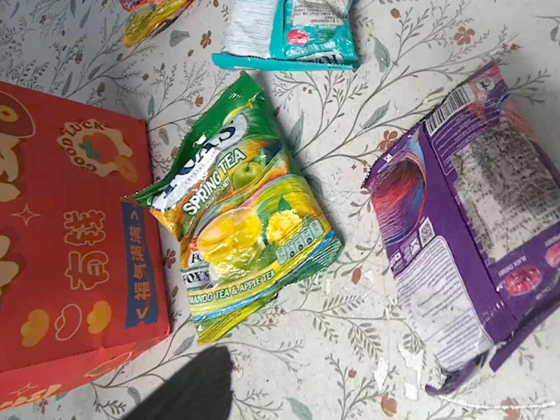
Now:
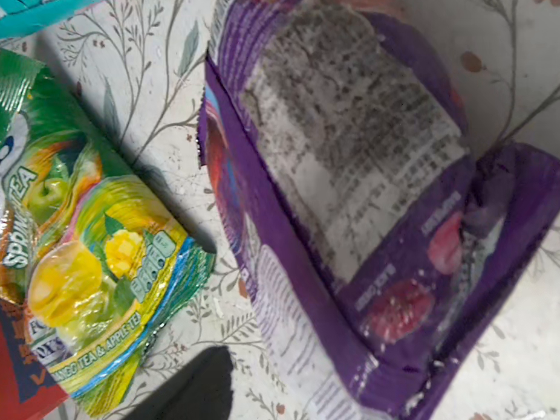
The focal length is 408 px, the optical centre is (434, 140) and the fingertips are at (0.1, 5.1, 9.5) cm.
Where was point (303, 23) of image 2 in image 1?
[499, 135]
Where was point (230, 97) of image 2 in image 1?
[436, 155]
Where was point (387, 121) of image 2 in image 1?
[537, 191]
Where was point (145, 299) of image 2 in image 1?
[285, 262]
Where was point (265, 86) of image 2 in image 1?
[470, 156]
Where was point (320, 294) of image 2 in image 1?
[478, 264]
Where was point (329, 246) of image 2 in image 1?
[490, 241]
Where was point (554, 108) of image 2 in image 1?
out of view
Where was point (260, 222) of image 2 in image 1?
[441, 223]
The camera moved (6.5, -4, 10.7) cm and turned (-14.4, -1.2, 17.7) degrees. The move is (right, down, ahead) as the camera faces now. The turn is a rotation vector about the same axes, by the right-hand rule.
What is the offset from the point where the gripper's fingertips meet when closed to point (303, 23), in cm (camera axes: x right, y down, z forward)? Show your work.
Same point in image 1: (499, 135)
Lens distortion: small
Corrected for the turn = (499, 135) rotated by (14.4, 1.2, -17.7) degrees = (490, 9)
Disparity in x = 490 - 303 = 187 px
Pixels from centre = 490 - 434 = 56 px
Depth = (focal length · move right - pixels from centre · move ahead) / disparity = (408 · 6.5 - 56 · 10.7) / 187 = (2652 - 599.2) / 187 = 2052.8 / 187 = 11.0 cm
Right of the camera ≈ -3.5 cm
Down from the camera ≈ -2.9 cm
Offset = (right, down, depth) - fingertips = (-3.5, -2.9, 11.0) - (0.1, 5.1, 9.5) = (-3.6, -8.0, 1.5) cm
Between the fingers? no
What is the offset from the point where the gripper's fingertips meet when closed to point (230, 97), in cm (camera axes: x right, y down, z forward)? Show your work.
Same point in image 1: (436, 155)
Lens distortion: small
Corrected for the turn = (436, 155) rotated by (14.4, 1.2, -17.7) degrees = (433, 50)
Disparity in x = 433 - 230 = 203 px
Pixels from centre = 433 - 434 = -1 px
Depth = (focal length · move right - pixels from centre · move ahead) / disparity = (408 · 6.5 - (-1) · 10.7) / 203 = (2652 - (-10.7)) / 203 = 2662.7 / 203 = 13.1 cm
Right of the camera = (x - centre x) · depth / focal length = (230 - 434) · 13.1 / 408 = -6.5 cm
Down from the camera = (y - centre y) · depth / focal length = (97 - 140) · 13.1 / 408 = -1.4 cm
Offset = (right, down, depth) - fingertips = (-6.5, -1.4, 13.1) - (0.1, 5.1, 9.5) = (-6.6, -6.5, 3.6) cm
Between the fingers? no
